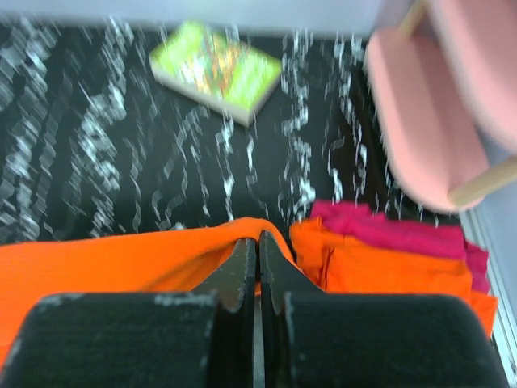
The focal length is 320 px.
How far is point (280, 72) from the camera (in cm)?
60.0
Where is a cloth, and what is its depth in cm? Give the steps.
Position in the image: (340, 263)
Endpoints: (293, 246), (496, 306)
Apparent size = sqrt((496 - 293)^2 + (306 - 246)^2) = 212 px
Physical size: about 24.7 cm
Distance = focal length * physical size / apparent size = 320 * 24.7 / 212 = 37.3 cm
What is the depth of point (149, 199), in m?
0.480
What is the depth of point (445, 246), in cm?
42.0
